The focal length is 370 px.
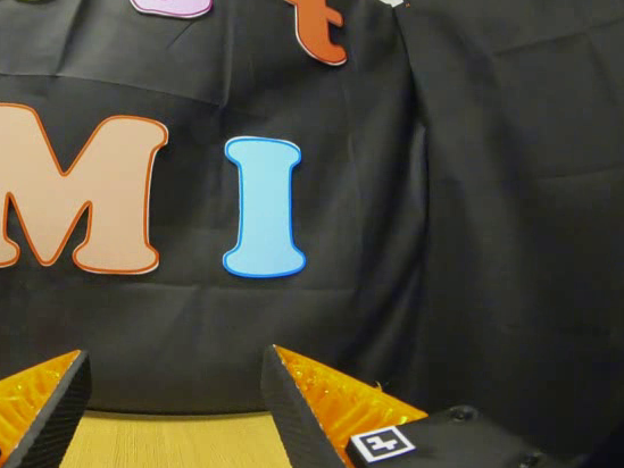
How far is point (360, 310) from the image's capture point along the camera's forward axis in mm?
814

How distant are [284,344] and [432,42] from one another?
1.066 metres

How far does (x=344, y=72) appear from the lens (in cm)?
87.4

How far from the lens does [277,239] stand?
0.709 metres

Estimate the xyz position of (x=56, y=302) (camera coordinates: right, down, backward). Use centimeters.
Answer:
(-42.2, 14.9, -50.6)

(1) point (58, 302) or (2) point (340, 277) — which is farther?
(2) point (340, 277)

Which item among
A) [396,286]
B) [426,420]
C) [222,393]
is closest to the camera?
[426,420]

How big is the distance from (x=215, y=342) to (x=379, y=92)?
2.638ft

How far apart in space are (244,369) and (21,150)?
2.039 feet

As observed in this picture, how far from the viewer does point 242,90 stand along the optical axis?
2.233 ft

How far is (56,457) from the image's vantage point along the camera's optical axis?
0.254 feet

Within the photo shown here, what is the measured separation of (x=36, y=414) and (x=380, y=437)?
0.101 metres

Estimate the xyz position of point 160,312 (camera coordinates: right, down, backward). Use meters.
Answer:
(-0.255, 0.164, -0.592)

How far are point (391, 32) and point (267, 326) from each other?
106.6 centimetres

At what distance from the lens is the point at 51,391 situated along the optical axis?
94 mm

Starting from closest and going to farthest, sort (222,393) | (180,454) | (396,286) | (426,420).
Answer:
(426,420)
(180,454)
(222,393)
(396,286)

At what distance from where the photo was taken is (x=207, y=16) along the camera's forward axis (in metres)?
0.651

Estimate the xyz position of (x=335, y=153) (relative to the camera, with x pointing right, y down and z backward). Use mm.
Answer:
(60, -199, -814)

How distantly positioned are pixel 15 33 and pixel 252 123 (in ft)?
1.756

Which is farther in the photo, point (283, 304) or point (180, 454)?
point (283, 304)

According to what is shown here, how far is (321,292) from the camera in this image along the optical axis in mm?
751

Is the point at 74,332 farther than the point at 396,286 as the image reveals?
No

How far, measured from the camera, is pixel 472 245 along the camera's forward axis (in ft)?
2.982
